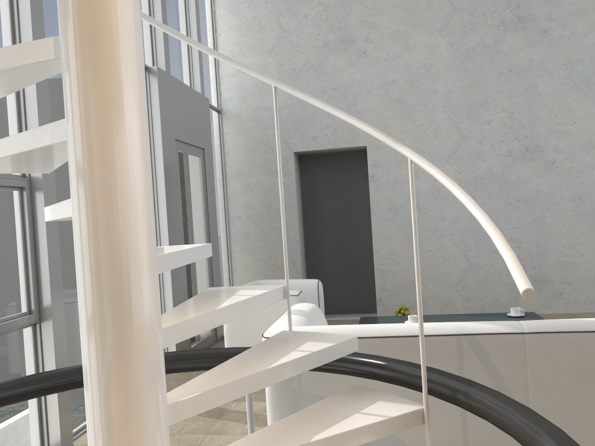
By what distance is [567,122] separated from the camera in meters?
5.83

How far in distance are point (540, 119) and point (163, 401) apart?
18.9 feet

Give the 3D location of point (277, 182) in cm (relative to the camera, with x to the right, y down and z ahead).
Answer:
(-25, -50, 642)

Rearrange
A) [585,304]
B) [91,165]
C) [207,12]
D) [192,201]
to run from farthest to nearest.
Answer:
[207,12] > [585,304] > [192,201] > [91,165]

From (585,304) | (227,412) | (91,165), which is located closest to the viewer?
(91,165)

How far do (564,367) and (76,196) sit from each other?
7.36ft

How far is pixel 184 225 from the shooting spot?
5006 millimetres

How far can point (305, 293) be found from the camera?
185 inches

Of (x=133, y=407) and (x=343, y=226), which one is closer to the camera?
(x=133, y=407)

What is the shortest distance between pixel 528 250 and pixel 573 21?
2.63 meters

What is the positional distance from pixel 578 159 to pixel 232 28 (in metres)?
4.41

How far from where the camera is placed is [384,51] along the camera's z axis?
6166 mm

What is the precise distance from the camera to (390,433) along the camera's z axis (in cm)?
173

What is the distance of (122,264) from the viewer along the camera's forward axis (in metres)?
1.24

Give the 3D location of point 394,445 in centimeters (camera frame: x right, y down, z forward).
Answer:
(48, 110, 254)

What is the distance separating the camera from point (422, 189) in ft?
20.1

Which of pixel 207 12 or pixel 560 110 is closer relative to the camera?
pixel 560 110

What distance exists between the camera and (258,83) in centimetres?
644

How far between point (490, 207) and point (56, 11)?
4.80m

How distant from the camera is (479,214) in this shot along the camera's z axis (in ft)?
4.67

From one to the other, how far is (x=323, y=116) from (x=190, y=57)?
171 centimetres

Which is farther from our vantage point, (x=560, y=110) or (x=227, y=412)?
(x=560, y=110)

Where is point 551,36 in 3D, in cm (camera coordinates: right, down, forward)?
(288, -211, 584)
